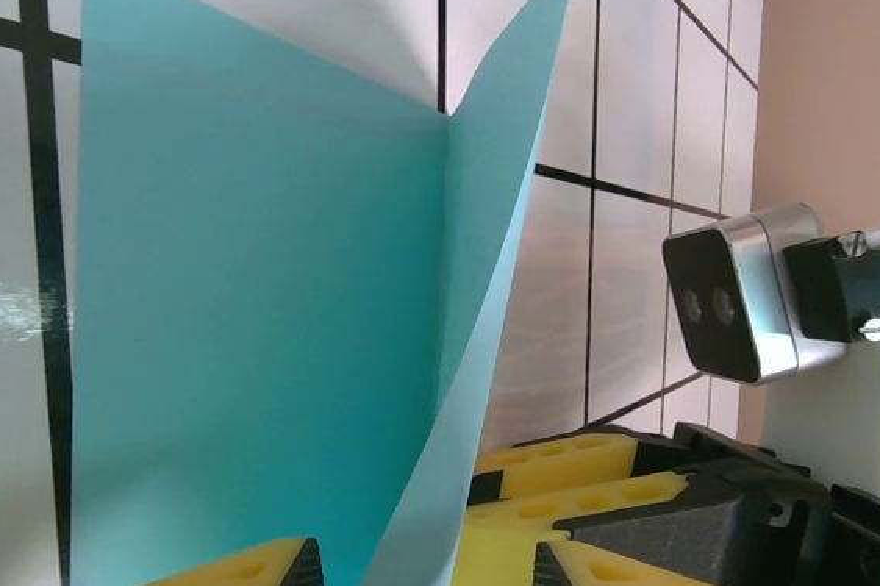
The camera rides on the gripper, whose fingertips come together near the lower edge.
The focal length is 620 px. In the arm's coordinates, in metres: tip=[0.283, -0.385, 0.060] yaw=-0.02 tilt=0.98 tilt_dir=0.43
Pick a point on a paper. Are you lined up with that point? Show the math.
Paper: at (299, 236)
Going straight down, the gripper lands at: (229, 500)
Offset right in the picture ≈ 0.019 m
Offset up in the picture ≈ 0.053 m
Picture right, in the arm's axes = (cos(yaw), sin(yaw)) = (cos(-0.02), sin(-0.02)) = (1.000, -0.020)
Picture up, in the arm's axes = (-sin(yaw), cos(yaw)) = (0.020, 1.000)
Move = offset right * picture right + offset up * picture up = 0.019 * (1.000, -0.020) + 0.053 * (0.020, 1.000) = (0.020, 0.053) m
Target = tip + move = (0.283, -0.385) + (0.020, 0.053) = (0.303, -0.332) m
Length of the move = sqrt(0.020^2 + 0.053^2) = 0.057 m
Lined up (within 0.02 m)? 0.057 >= 0.02, so no
